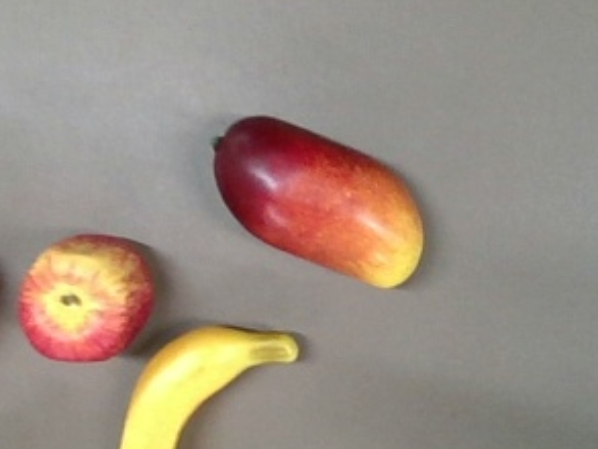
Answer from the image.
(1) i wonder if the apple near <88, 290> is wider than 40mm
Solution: Yes
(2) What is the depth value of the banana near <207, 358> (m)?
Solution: Somewhere near 0.435m.
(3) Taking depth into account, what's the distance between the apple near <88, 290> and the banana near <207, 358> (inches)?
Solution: 3.0in
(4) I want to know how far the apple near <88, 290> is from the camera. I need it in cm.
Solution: 41.8cm, roughly.
